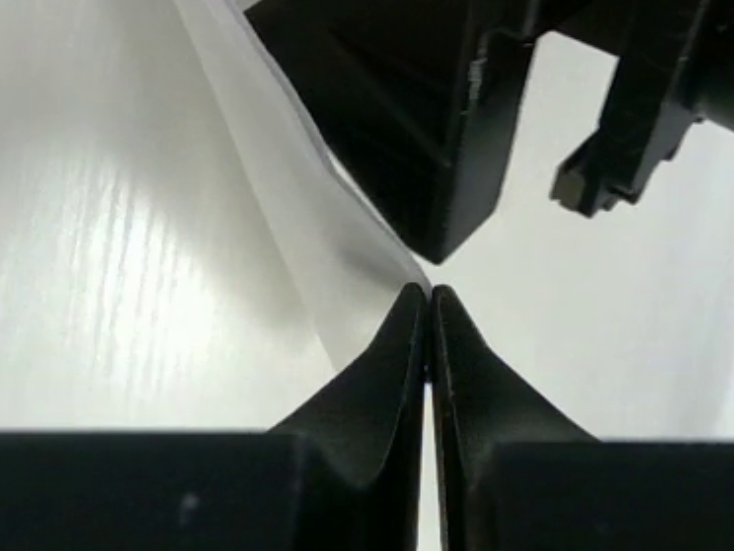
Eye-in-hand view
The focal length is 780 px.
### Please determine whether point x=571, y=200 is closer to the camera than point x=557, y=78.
Yes.

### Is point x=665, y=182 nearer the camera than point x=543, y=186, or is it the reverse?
point x=543, y=186

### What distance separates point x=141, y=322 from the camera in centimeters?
22.1

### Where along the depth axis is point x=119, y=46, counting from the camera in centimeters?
19.3

